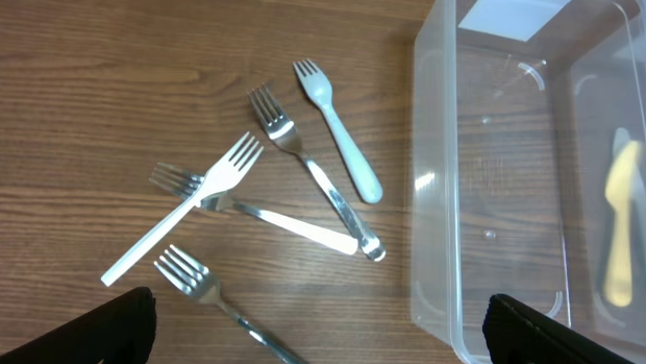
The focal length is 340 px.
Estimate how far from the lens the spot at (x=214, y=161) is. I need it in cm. Looks like 30.6 cm.
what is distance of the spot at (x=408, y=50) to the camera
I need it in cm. Close to 36.6 cm.
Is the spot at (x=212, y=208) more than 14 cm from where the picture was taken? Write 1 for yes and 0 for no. 1
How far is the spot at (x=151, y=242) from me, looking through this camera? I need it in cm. 28.1 cm.
